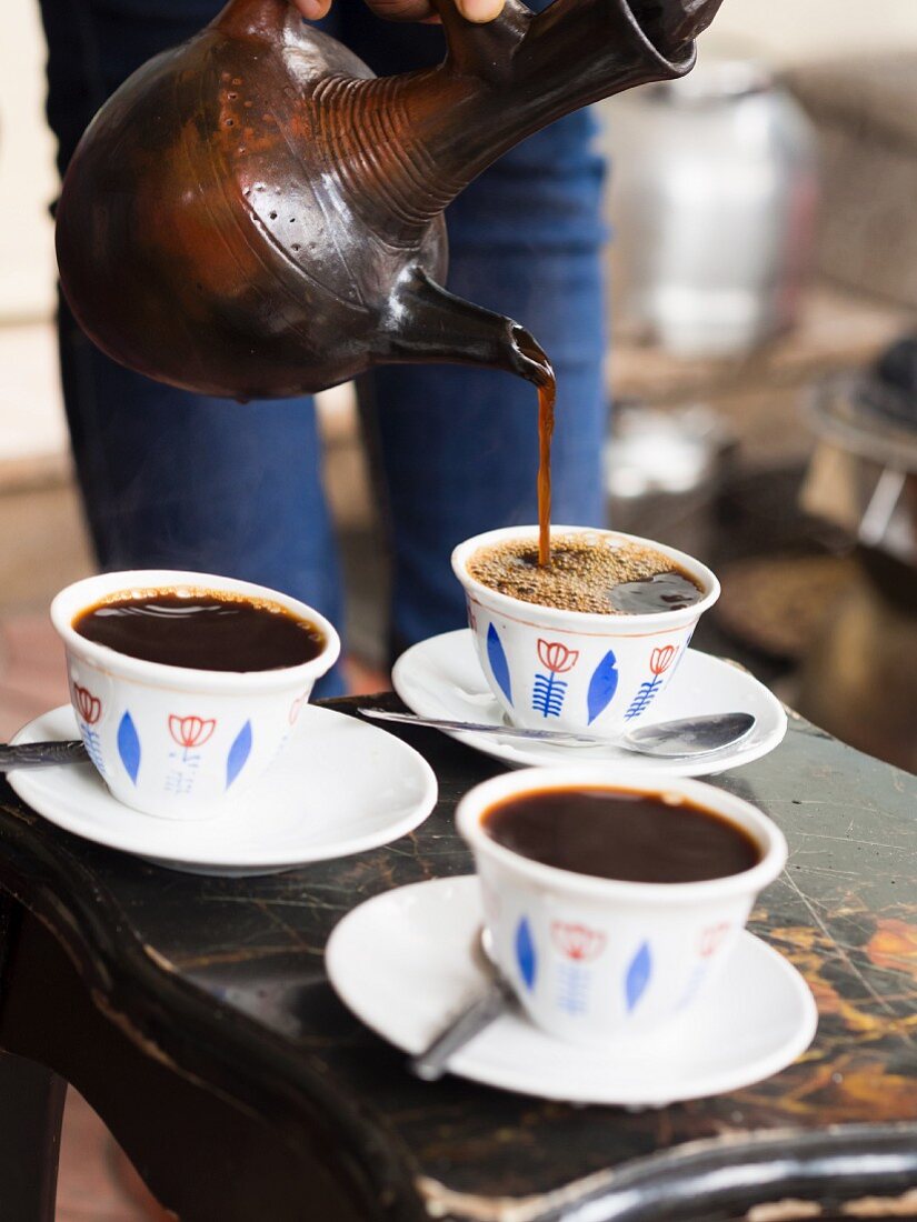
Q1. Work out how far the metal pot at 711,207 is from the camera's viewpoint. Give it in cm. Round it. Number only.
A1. 175

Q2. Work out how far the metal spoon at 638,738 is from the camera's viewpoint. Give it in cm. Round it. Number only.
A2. 73

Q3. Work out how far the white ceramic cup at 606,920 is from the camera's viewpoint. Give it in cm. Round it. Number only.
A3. 56

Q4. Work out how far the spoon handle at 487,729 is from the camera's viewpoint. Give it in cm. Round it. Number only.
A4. 71

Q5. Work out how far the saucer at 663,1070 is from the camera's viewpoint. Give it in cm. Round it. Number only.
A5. 56

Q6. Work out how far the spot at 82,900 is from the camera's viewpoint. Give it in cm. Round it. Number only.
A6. 62

